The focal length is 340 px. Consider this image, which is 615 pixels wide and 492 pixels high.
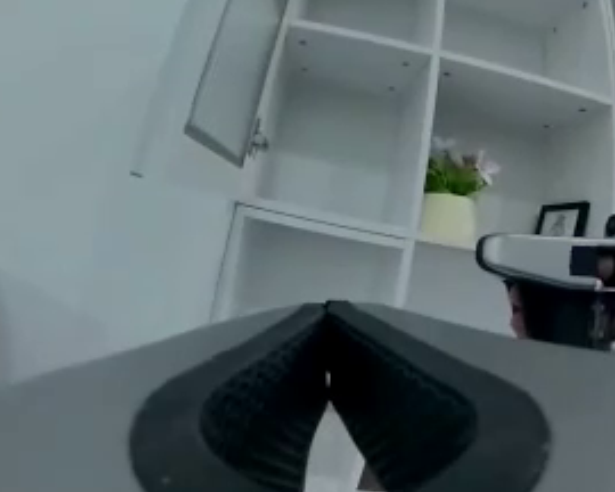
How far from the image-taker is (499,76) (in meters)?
0.52

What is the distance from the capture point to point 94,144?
0.77m

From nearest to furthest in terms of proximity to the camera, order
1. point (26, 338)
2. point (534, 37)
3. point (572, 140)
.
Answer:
point (572, 140) → point (534, 37) → point (26, 338)

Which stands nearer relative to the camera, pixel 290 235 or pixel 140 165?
pixel 140 165

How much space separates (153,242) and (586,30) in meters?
1.13

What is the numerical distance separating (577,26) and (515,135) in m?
0.32

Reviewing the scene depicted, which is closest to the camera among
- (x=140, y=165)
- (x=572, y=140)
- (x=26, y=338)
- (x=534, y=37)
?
(x=140, y=165)

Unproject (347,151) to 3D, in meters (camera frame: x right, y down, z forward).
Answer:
(0.090, -0.207, 0.745)

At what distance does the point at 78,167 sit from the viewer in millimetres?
778

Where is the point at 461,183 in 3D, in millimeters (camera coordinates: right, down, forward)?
(289, -105, 608)

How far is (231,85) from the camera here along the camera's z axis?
34.8cm

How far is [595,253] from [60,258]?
101.1cm

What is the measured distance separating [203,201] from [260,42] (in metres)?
0.45

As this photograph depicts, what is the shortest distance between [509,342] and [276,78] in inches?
22.98

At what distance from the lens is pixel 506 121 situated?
70.5 cm

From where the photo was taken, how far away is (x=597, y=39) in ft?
1.68

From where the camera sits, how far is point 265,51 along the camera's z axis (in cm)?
43.3

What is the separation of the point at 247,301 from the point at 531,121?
0.77 m

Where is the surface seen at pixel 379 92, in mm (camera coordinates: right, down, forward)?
(165, -340, 709)

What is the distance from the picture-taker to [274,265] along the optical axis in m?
0.77

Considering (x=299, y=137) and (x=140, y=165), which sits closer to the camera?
(x=140, y=165)

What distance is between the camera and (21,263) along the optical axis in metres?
0.81
